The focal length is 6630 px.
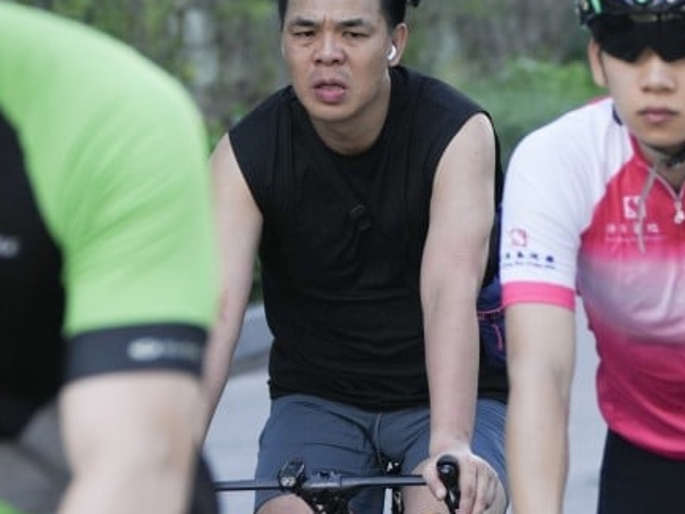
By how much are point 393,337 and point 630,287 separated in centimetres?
208

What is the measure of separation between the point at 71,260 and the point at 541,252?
12.7ft

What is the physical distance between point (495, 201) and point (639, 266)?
1982mm

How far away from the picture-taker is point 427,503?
1192 centimetres

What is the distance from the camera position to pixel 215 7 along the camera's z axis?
4183 cm

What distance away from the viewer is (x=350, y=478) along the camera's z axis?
11559mm

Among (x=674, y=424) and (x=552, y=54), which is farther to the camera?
(x=552, y=54)

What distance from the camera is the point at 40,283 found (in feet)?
21.1

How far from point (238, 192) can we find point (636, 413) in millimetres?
1717

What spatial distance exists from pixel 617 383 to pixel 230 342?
1.34 metres

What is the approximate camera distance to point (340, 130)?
12261 mm

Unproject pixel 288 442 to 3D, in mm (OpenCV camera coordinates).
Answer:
(-102, 350, 12536)

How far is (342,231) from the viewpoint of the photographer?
1231 centimetres

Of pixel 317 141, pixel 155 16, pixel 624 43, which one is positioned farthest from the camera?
pixel 155 16

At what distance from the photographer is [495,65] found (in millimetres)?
52738

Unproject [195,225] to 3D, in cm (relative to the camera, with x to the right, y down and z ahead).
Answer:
(-14, -3, 638)

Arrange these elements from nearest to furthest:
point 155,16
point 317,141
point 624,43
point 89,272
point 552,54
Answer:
point 89,272
point 624,43
point 317,141
point 155,16
point 552,54

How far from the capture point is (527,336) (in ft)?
32.8

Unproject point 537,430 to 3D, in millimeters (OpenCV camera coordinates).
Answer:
(288, 258, 9818)

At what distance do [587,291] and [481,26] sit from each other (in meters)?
41.5

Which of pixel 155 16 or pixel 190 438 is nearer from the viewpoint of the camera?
pixel 190 438

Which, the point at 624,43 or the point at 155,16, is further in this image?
the point at 155,16

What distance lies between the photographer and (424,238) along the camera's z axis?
40.4ft
